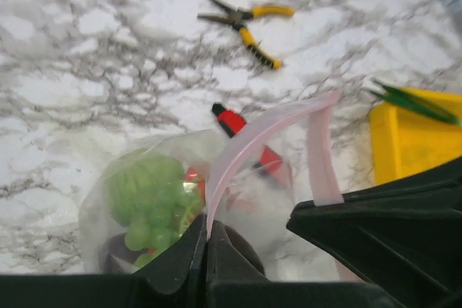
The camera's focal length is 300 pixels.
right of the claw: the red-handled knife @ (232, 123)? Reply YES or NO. YES.
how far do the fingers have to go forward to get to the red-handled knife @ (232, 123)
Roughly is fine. Roughly 27 cm.
